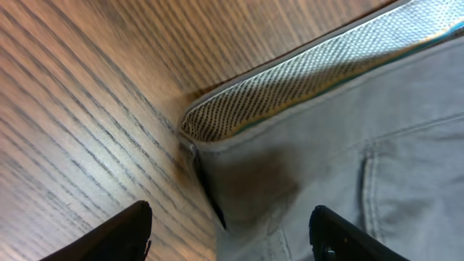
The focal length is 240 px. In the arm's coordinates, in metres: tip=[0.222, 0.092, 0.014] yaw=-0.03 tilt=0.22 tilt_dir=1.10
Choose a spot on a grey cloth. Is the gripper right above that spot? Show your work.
Grey cloth: pixel (358, 152)
Going straight down, the gripper lands at: (227, 192)
Gap right in the image ≈ 0.063 m
Gap up in the image ≈ 0.019 m
Image right, in the arm's axes = (cos(yaw), sin(yaw)) = (cos(-0.03), sin(-0.03)) = (1.000, -0.030)
Image up, in the arm's axes = (-sin(yaw), cos(yaw)) = (0.030, 1.000)
Move = gap right × image right + gap up × image up = 0.063 × (1.000, -0.030) + 0.019 × (0.030, 1.000) = (0.064, 0.017) m
Goal = tip + move = (0.222, 0.092) + (0.064, 0.017) = (0.286, 0.109) m
Distance to move = √(0.064² + 0.017²) = 0.066 m
Lined up (within 0.02 m)? 0.066 ≥ 0.02, so no
